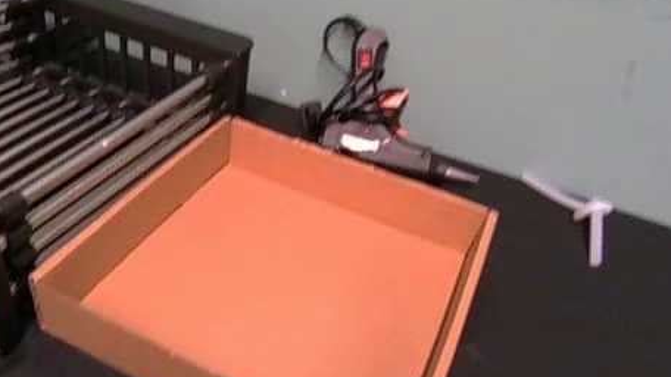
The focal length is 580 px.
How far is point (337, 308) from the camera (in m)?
0.343
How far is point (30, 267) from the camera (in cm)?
29.8
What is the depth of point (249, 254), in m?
0.372
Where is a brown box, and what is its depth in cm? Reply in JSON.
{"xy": [283, 283], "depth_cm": 35.5}
